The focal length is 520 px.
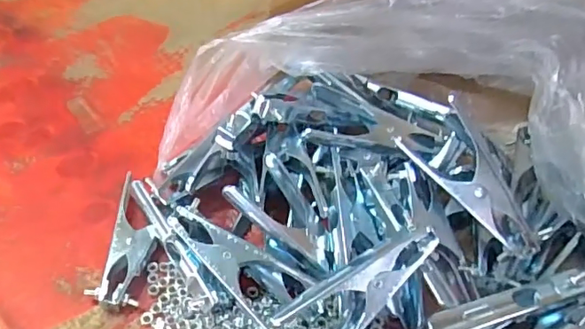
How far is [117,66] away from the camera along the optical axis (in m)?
0.617

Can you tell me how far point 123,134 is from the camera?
1.785ft

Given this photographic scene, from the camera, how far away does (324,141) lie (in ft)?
1.617

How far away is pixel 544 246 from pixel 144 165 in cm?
37.7

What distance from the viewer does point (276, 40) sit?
47.8 cm

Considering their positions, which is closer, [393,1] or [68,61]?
[393,1]

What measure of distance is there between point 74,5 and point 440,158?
1.735ft

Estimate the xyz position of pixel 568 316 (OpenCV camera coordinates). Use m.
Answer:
(0.215, 0.121, 0.430)

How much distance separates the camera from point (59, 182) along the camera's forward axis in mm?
493

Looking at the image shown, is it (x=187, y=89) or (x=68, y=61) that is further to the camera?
(x=68, y=61)

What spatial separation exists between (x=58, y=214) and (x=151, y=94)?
184 mm

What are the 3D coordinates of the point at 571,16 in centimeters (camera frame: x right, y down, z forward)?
(23.8, -12.7, 48.4)

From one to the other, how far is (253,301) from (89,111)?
299 mm

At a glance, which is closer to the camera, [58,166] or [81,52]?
[58,166]

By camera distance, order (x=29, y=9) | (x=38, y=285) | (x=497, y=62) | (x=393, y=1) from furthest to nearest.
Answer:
(x=29, y=9) > (x=497, y=62) > (x=393, y=1) > (x=38, y=285)

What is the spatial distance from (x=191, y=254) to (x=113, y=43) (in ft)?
1.166

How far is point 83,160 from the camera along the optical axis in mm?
513

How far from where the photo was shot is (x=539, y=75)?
50.0 centimetres

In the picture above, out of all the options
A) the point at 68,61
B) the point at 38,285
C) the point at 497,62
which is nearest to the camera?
the point at 38,285

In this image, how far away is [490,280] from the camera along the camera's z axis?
427 mm

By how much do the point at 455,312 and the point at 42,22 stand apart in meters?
0.607

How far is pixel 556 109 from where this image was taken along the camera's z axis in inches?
19.41

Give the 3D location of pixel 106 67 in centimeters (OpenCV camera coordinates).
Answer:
(-22.8, -11.8, 61.5)
